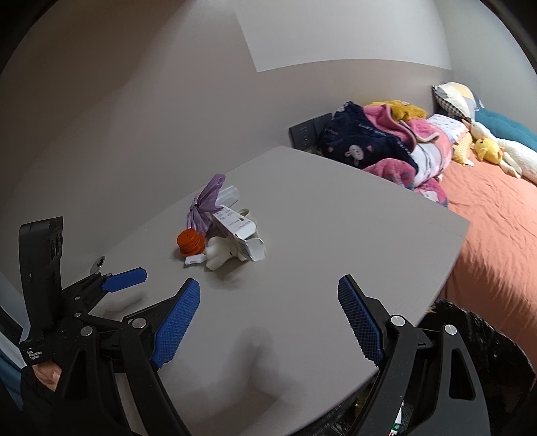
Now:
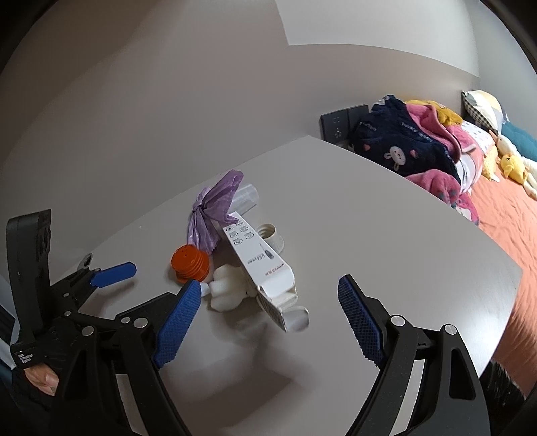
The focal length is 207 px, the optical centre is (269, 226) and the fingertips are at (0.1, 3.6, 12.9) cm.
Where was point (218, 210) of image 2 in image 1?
[209, 202]
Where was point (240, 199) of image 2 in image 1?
[225, 197]
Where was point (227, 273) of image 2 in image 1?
[217, 240]
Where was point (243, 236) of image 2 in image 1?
[226, 214]
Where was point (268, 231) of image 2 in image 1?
[245, 214]
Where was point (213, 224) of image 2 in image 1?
[206, 215]
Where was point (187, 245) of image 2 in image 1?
[188, 229]
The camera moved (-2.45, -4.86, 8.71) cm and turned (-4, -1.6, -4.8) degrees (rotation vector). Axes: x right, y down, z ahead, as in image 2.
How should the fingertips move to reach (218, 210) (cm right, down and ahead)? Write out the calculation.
Match in image 1: (209, 202)
Lens distortion: small
With the camera's turn undone = (209, 202) rotated by (4, 1.6, 4.8) degrees = (217, 183)
Disparity in y = 183 - 210 = -27 px
Pixels from centre = 183 - 226 = -43 px
Depth = (focal length × move down - pixels from centre × move ahead) / disparity = (207 × (-4.86) - (-43) × 8.71) / (-27) = (-1006.02 - (-374.53)) / (-27) = -631.49 / (-27) = 23.4 cm
Right of the camera = (x - centre x) × depth / focal length = (218 - 269) × 23.4 / 207 = -5.8 cm
Down from the camera = (y - centre y) × depth / focal length = (210 - 226) × 23.4 / 207 = -1.8 cm
Offset = (right, down, depth) - fingertips = (-5.8, -1.8, 23.4) - (0.1, 3.6, 12.9) = (-5.9, -5.4, 10.5) cm
If I closed now, would that point be between the fingertips? no
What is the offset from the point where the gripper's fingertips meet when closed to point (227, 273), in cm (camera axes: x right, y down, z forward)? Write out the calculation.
Match in image 1: (217, 240)
Lens distortion: small
With the camera's turn undone = (217, 240) rotated by (4, 1.6, 4.8) degrees = (223, 221)
Disparity in y = 221 - 273 = -52 px
Pixels from centre = 221 - 226 = -5 px
Depth = (focal length × move down - pixels from centre × move ahead) / disparity = (207 × (-4.86) - (-5) × 8.71) / (-52) = (-1006.02 - (-43.55)) / (-52) = -962.47 / (-52) = 18.5 cm
Right of the camera ≈ -3.8 cm
Down from the camera ≈ 4.4 cm
Offset = (right, down, depth) - fingertips = (-3.8, 4.4, 18.5) - (0.1, 3.6, 12.9) = (-3.9, 0.8, 5.6) cm
If I closed now, would that point be between the fingertips? no
